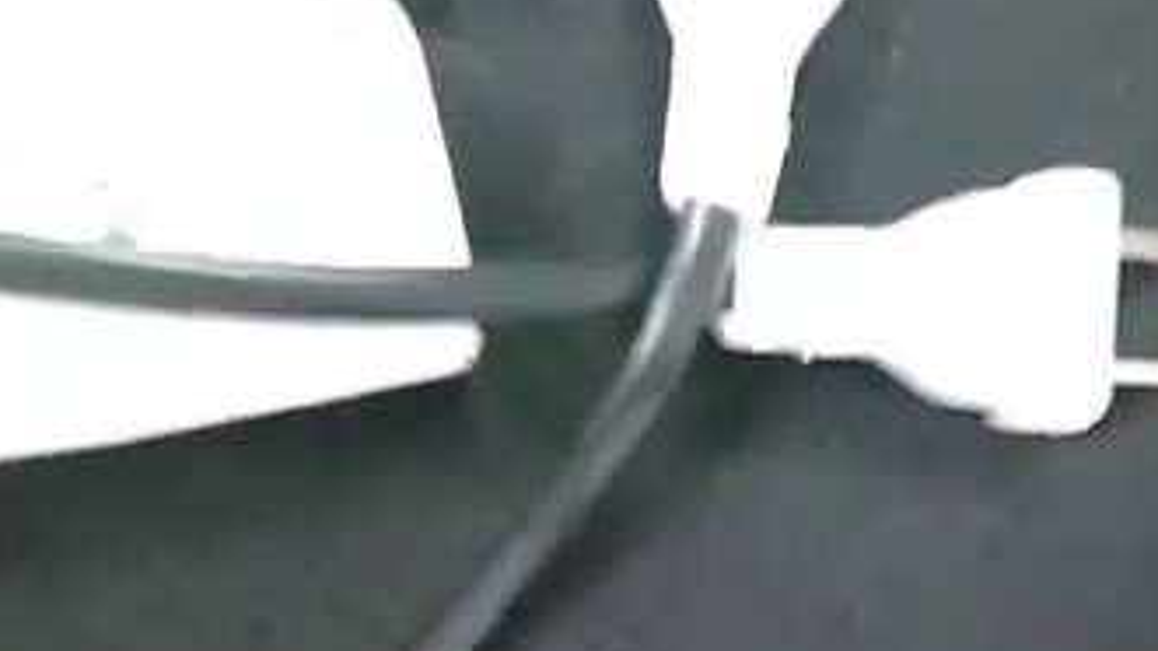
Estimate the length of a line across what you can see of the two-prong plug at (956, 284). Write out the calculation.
Actual size ≈ 2.0 cm
Edges: (956, 197), (956, 407)
Apparent size = 407 − 197 = 210 px
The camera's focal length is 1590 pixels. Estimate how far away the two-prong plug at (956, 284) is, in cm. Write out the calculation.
Distance from the camera = focal length × actual size / apparent size = 1590 × 2.0 / 210 = 15.1 cm
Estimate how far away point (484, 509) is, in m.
0.148
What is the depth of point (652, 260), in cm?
14.9
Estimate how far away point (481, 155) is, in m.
0.144
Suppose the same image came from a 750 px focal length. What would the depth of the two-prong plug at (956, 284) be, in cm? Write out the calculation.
Distance from the camera = focal length × actual size / apparent size = 750 × 2.0 / 210 = 7.1 cm
